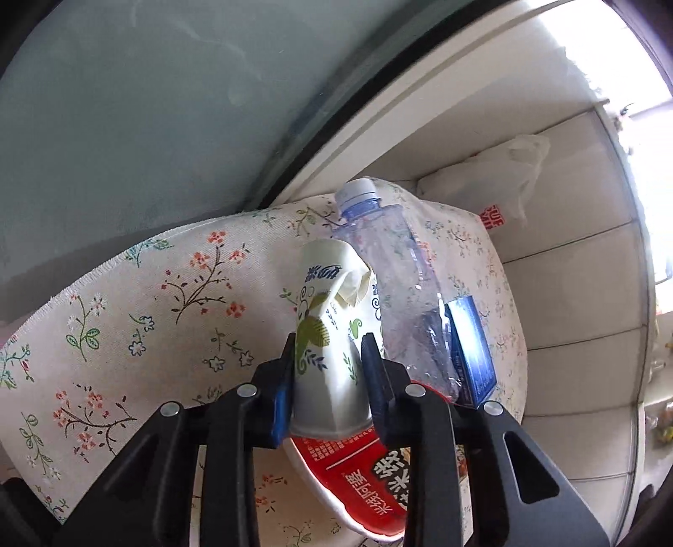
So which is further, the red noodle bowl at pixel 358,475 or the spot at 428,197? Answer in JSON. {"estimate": "spot at 428,197"}
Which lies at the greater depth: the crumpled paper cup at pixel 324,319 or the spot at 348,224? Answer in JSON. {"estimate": "spot at 348,224"}
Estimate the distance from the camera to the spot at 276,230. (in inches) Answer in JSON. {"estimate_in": 6.8}
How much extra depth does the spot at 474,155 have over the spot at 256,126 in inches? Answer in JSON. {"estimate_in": 21.6}
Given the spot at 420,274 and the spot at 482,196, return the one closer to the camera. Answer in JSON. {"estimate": "spot at 420,274"}
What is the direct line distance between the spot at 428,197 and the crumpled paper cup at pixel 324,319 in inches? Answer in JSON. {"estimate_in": 30.7}
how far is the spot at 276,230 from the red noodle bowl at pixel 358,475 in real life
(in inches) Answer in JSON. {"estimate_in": 6.2}
